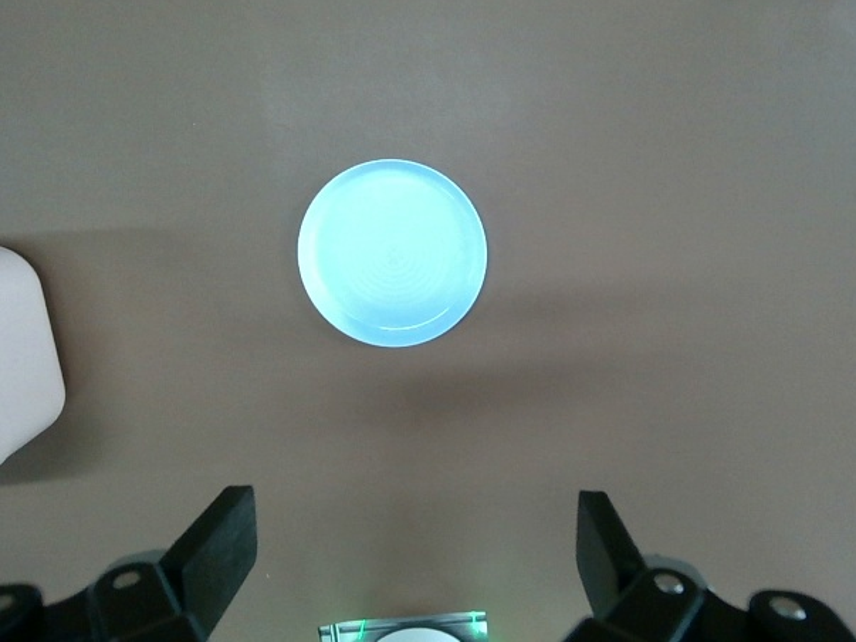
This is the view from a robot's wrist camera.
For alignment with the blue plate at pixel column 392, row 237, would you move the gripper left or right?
left
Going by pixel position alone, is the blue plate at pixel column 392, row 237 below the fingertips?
no
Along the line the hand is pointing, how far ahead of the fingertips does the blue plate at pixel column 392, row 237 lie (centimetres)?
approximately 39.7 centimetres
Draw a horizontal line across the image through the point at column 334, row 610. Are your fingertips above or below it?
above
